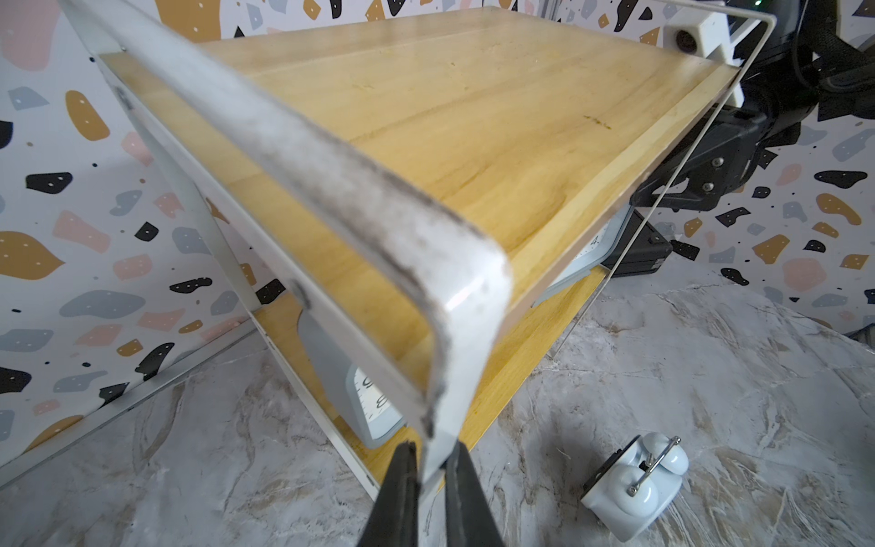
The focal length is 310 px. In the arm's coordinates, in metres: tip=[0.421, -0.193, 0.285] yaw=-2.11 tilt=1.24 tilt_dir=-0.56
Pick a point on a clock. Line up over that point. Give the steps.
Clock: pixel (357, 397)
Spot straight below the gripper: (432, 458)
Gap right in the picture ≈ -0.035 m
Gap up in the picture ≈ 0.039 m
Picture right, in the arm's axes = (cos(yaw), sin(yaw)) = (cos(-2.11), sin(-2.11)) = (-0.513, -0.858)
Picture up, in the arm's axes = (-sin(yaw), cos(yaw)) = (0.858, -0.513)
Move = gap right × picture right + gap up × picture up = -0.035 × (-0.513, -0.858) + 0.039 × (0.858, -0.513) = (0.051, 0.010) m
Target = tip + move = (0.421, -0.193) + (0.051, 0.010) = (0.472, -0.183) m
Distance to move = √(0.051² + 0.010²) = 0.052 m
Already lined up (within 0.02 m)? 0.052 ≥ 0.02, so no
